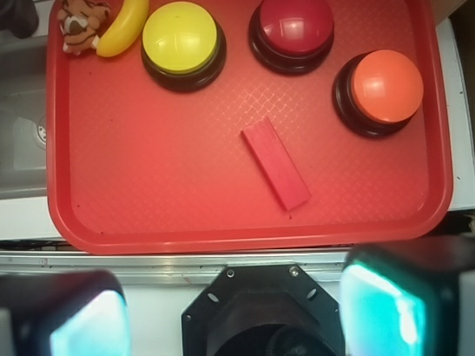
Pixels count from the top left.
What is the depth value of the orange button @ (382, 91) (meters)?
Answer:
0.258 meters, roughly.
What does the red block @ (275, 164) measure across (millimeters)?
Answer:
Maybe 29 millimeters.
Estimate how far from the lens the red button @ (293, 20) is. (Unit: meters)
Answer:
0.261 meters, roughly.
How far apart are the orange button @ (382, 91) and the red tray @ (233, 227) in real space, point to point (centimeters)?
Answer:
Roughly 19.1 centimeters.
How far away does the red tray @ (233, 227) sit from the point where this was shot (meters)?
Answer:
0.288 meters, roughly.
